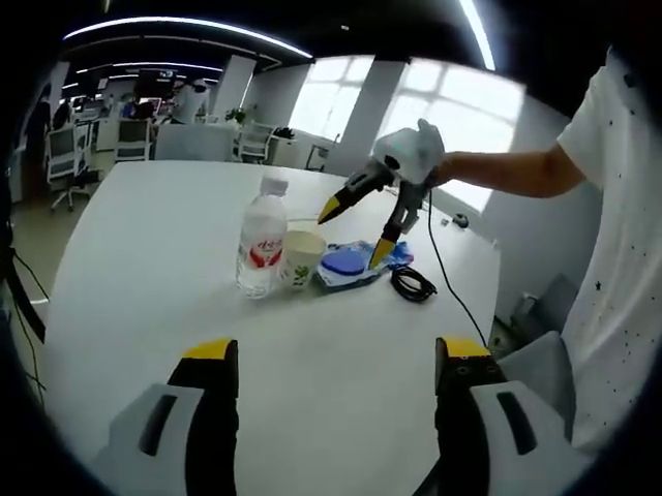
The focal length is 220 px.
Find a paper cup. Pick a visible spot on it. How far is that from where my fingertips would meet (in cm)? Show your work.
Where the fingertips would meet: at (332, 330), depth: about 12.4 cm
Paper cup: at (304, 248), depth: about 32.9 cm
Ahead = object depth - fingertip depth = 32.9 - 12.4 = 20.5 cm
Right of the fingertips: about -4.6 cm
Down from the fingertips: about -4.7 cm
Distance = sqrt(ahead^2 + right^2 + down^2) = sqrt(20.5^2 + (-4.6)^2 + (-4.7)^2) = 21.5 cm
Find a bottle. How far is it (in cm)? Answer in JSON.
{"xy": [265, 216], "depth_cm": 24.1}
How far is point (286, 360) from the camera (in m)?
0.23
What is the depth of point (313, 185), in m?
0.98
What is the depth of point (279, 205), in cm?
24.9
